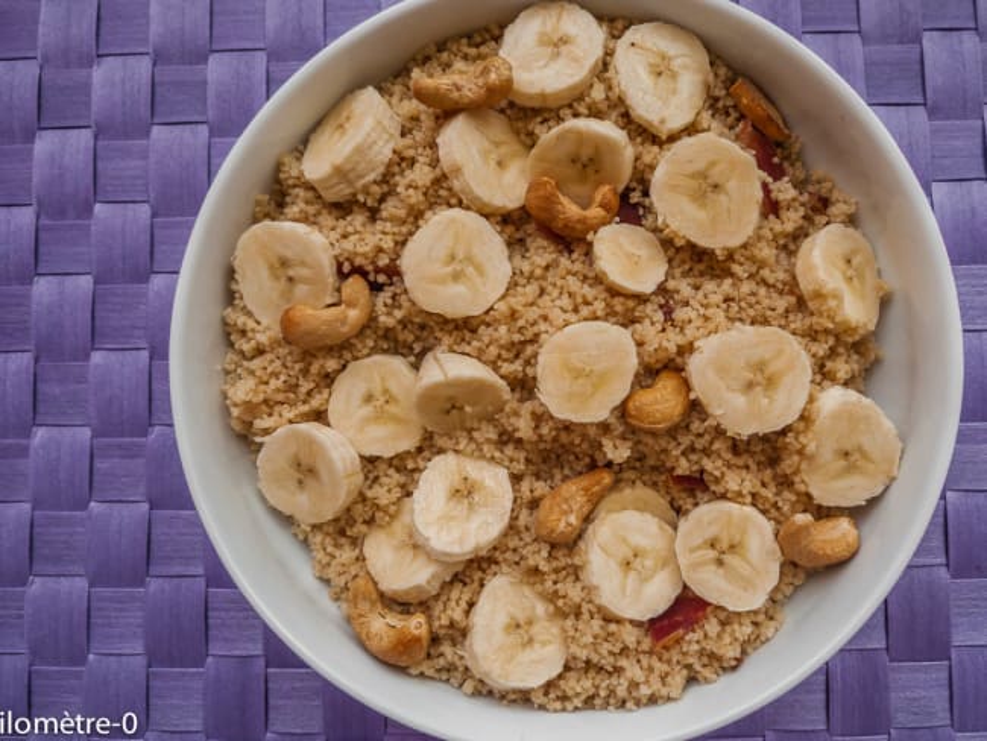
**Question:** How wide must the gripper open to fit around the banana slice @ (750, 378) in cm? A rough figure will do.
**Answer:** 3 cm.

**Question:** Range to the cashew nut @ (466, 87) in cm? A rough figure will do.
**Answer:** 44 cm.

